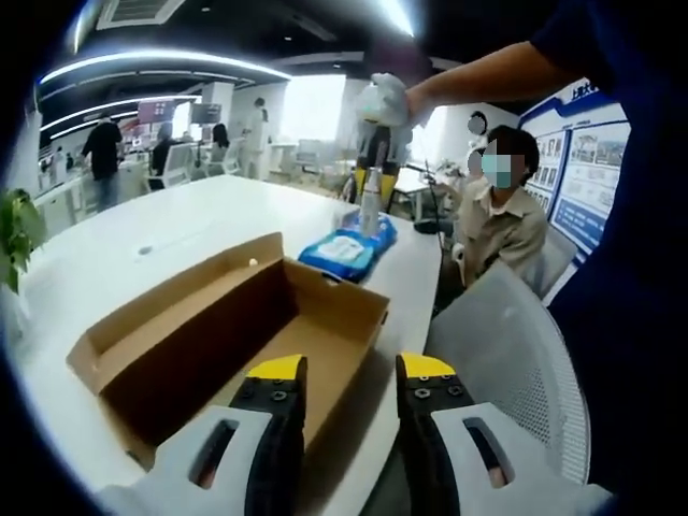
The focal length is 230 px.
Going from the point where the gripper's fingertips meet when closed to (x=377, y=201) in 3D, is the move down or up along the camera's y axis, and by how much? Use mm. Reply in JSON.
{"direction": "up", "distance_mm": 141}

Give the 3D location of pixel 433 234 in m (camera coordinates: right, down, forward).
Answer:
(0.280, -0.074, 0.749)

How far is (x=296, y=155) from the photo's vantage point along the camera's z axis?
4.27 metres

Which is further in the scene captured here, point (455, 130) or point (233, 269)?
point (455, 130)

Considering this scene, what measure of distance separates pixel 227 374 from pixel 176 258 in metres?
0.31

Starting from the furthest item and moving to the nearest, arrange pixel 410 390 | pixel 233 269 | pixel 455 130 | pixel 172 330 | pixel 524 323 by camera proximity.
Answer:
pixel 455 130 → pixel 233 269 → pixel 524 323 → pixel 172 330 → pixel 410 390

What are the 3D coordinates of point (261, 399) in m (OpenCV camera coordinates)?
(-0.031, 0.048, 0.061)

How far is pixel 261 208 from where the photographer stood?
2.286ft

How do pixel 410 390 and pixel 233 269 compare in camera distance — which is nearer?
pixel 410 390

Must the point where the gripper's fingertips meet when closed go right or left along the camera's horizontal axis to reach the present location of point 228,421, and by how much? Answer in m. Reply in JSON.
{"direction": "left", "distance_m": 0.034}

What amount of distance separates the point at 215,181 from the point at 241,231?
0.67 metres

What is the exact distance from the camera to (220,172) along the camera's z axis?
2.64 meters

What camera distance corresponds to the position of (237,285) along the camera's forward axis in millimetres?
228

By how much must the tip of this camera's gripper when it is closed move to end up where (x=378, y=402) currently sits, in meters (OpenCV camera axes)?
(0.033, 0.121, 0.102)

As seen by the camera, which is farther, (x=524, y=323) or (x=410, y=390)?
(x=524, y=323)

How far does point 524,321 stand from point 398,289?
0.26 meters

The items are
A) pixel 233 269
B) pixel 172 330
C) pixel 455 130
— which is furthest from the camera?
pixel 455 130

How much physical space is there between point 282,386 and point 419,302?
371 millimetres

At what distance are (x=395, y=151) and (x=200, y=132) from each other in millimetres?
3833

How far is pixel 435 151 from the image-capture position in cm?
381.7

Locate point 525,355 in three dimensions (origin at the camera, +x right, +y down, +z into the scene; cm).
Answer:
(18.0, 10.4, 16.9)

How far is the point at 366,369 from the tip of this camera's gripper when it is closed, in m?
0.17

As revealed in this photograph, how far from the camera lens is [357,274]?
0.42 meters

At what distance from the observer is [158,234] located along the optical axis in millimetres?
438

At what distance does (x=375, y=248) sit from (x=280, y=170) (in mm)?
4531

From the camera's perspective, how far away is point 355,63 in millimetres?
3220

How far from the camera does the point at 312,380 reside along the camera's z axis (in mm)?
237
